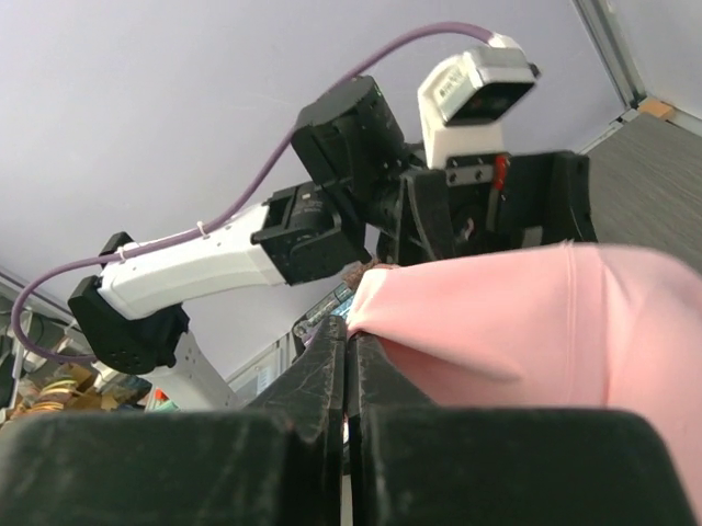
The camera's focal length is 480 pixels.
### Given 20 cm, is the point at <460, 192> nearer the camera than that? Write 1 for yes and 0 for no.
0

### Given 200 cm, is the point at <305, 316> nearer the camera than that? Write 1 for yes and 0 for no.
1

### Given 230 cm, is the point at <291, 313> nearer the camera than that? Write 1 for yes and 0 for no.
1

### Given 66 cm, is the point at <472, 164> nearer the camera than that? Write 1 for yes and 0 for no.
1

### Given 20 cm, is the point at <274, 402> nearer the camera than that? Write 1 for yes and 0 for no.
1

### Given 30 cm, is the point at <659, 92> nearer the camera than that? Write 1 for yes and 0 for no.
0

